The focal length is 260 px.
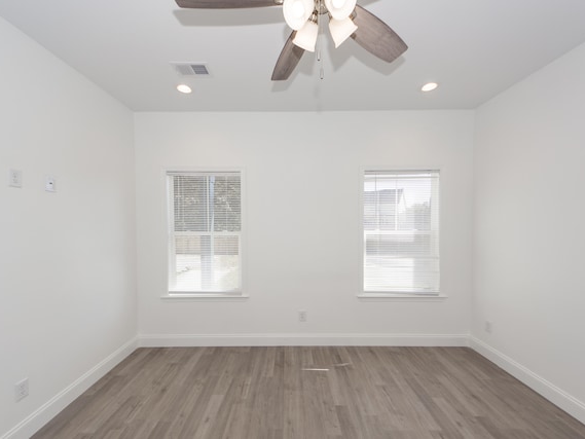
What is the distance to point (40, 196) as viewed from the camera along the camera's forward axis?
1.81 meters

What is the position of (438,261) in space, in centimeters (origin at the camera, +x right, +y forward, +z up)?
(172, 313, -50)

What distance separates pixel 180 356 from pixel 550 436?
3.16 meters

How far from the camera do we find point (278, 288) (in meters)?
3.07

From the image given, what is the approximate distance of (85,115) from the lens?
225 centimetres

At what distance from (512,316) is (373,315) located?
1283 millimetres

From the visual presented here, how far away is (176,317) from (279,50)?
9.71 feet

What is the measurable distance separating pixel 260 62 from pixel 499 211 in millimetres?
2721

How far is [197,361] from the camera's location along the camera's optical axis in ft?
8.85

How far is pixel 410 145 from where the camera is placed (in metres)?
3.09

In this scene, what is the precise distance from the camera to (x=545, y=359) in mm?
2236

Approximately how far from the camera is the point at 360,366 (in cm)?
264

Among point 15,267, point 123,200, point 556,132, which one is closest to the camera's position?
point 15,267

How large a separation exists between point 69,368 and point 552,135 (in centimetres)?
438

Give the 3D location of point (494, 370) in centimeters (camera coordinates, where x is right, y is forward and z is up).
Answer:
(197, 261, -148)

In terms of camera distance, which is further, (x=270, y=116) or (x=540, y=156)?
(x=270, y=116)

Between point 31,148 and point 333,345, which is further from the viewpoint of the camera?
point 333,345

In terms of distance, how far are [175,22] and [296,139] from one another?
1656mm

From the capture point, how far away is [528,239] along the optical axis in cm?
238

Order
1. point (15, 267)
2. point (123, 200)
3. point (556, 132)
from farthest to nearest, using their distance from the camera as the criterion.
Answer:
point (123, 200)
point (556, 132)
point (15, 267)

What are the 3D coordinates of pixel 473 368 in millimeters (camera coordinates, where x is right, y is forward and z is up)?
(1796, 2643, -1486)

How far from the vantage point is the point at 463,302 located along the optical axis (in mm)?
3099

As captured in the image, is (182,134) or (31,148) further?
(182,134)
